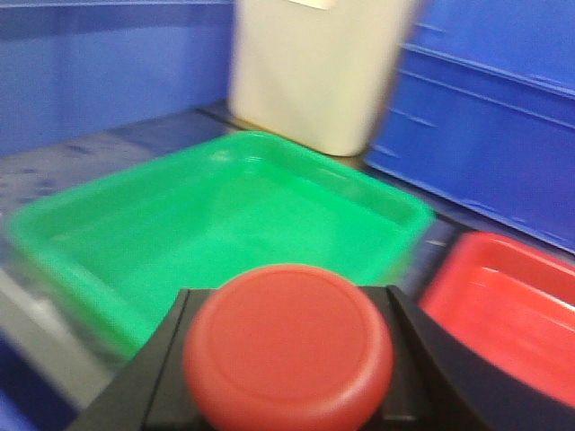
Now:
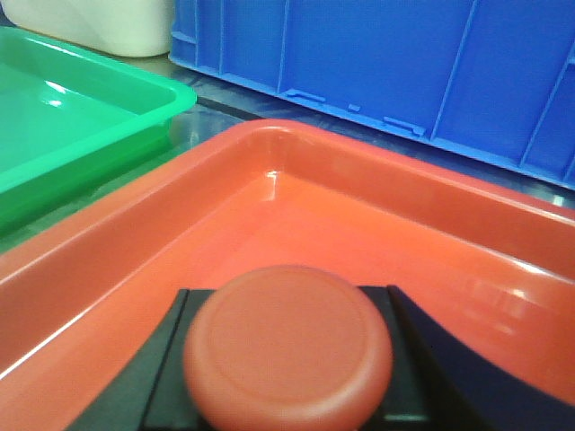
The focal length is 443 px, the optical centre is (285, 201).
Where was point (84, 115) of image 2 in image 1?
[344, 210]
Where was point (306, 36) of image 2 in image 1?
[495, 169]
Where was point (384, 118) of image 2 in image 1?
[545, 232]
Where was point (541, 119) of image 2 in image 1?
out of view
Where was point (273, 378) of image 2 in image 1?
moved
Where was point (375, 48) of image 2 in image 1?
[549, 187]
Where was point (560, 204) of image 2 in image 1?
out of view
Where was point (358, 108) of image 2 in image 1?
[523, 220]
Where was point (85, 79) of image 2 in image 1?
[336, 181]
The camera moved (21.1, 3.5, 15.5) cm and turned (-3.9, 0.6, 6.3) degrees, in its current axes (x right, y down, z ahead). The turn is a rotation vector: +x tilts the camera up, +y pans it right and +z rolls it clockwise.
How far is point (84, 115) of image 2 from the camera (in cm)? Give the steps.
Same point in image 1: (344, 210)
Lens distortion: small
With the camera's turn undone = (344, 210) rotated by (3.9, -0.6, -6.3) degrees = (338, 174)
Shift in x = 338 - 84 = 254 px
Pixels from centre = 338 - 285 = 53 px
Depth = (focal length · move right - pixels from centre · move ahead) / shift = (443 · 21.1 - 53 · 15.5) / 254 = (9347.3 - 821.5) / 254 = 8525.8 / 254 = 33.6 cm
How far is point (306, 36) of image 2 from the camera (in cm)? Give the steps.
Same point in image 1: (495, 169)
Lens distortion: small
With the camera's turn undone = (495, 169) rotated by (3.9, -0.6, -6.3) degrees = (485, 116)
Shift in x = 485 - 306 = 179 px
Pixels from centre = 485 - 285 = 200 px
Depth = (focal length · move right - pixels from centre · move ahead) / shift = (443 · 21.1 - 200 · 15.5) / 179 = (9347.3 - 3100) / 179 = 6247.3 / 179 = 34.9 cm
